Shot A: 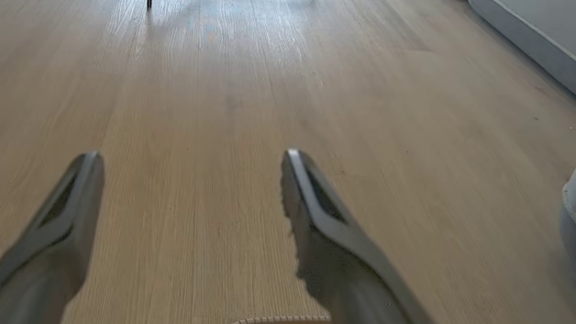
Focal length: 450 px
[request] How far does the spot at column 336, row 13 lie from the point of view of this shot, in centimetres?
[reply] 153.3
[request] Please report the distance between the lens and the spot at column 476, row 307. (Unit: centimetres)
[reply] 73.3
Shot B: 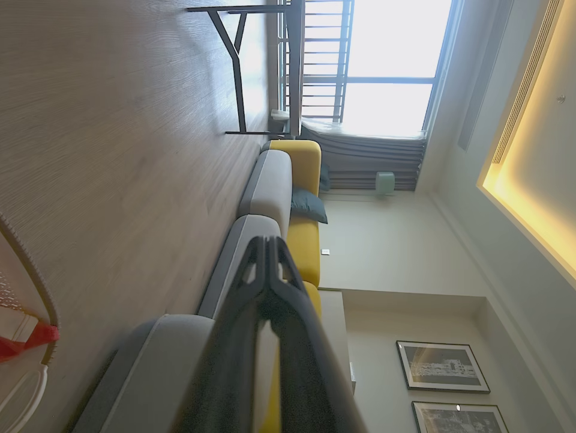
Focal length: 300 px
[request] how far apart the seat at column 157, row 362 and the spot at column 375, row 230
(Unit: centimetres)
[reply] 306.9
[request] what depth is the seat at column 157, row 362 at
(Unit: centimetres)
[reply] 67.6
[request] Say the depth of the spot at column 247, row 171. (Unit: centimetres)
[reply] 237.4
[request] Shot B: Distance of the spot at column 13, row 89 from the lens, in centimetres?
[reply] 46.7
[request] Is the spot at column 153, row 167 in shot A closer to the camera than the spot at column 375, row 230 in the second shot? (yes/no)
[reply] Yes.
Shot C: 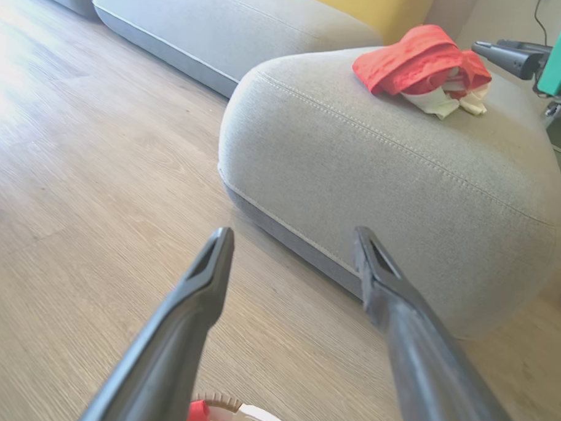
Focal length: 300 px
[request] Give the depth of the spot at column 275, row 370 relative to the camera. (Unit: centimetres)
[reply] 48.2
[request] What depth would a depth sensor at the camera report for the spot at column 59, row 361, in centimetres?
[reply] 43.3
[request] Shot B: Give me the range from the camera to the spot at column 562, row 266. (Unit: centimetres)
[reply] 205.9
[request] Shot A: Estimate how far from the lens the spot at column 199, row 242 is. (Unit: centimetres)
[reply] 71.2
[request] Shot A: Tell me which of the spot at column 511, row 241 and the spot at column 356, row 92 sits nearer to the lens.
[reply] spot at column 511, row 241
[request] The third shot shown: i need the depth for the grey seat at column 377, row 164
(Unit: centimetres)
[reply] 41.2
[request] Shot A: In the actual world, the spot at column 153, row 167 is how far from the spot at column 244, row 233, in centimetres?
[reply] 21.7
